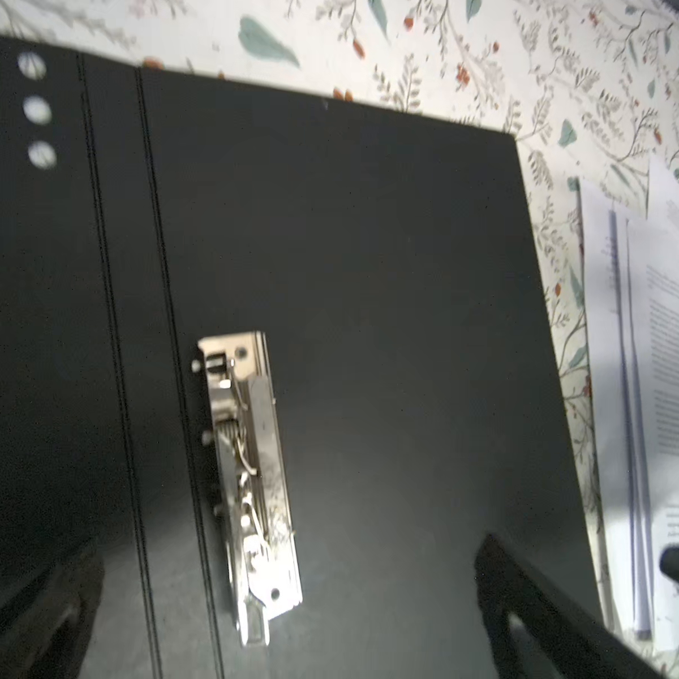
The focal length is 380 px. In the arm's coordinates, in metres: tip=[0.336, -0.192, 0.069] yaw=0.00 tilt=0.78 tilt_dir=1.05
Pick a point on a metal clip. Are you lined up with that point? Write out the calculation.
Metal clip: at (252, 481)
Spot straight below the gripper: (226, 517)
Offset right in the image ≈ 0.011 m
Offset up in the image ≈ 0.011 m
Image right, in the arm's axes = (cos(yaw), sin(yaw)) = (cos(0.00), sin(0.00)) = (1.000, 0.000)
Image up, in the arm's axes = (-sin(yaw), cos(yaw)) = (0.000, 1.000)
Move = offset right × image right + offset up × image up = 0.011 × (1.000, 0.000) + 0.011 × (0.000, 1.000) = (0.011, 0.011) m
Target = tip + move = (0.336, -0.192) + (0.011, 0.011) = (0.347, -0.181) m
Distance to move = √(0.011² + 0.011²) = 0.016 m
Lined up (within 0.02 m)? 0.016 < 0.02, so yes
